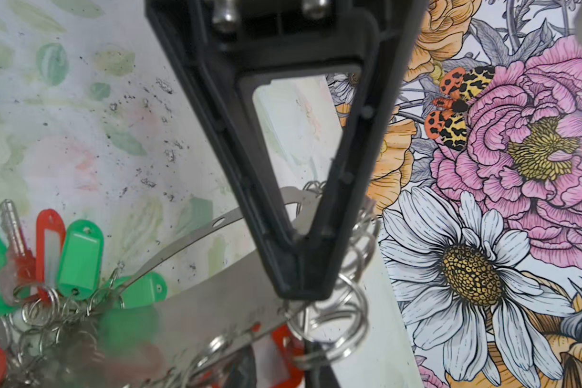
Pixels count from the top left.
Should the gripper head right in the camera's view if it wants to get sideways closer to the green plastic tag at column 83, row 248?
No.
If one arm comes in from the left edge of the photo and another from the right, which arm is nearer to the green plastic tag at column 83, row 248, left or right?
Left.
